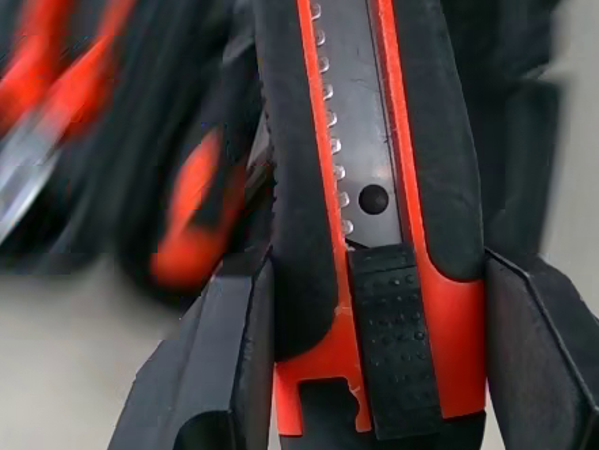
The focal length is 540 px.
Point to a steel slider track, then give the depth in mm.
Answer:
[366, 177], 100 mm

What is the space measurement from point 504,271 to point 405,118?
0.110ft

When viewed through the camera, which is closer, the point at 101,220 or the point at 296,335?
the point at 296,335

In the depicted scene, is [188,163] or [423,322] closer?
[423,322]

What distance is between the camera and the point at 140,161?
188mm

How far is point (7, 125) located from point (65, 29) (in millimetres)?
46

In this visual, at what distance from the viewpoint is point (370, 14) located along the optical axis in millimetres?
104

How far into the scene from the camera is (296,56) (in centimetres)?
10.5

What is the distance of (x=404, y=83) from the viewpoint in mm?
101

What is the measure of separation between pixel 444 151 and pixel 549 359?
0.045 m

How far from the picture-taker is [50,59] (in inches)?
8.31

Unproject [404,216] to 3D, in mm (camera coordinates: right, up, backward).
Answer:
(19, 1, -97)

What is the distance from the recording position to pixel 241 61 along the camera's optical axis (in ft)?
0.661

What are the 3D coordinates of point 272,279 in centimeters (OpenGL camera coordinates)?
(-0.5, -1.0, -9.6)

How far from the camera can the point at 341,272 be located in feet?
0.314

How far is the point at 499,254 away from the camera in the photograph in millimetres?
94

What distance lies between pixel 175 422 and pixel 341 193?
0.171ft

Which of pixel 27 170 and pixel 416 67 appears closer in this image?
pixel 416 67
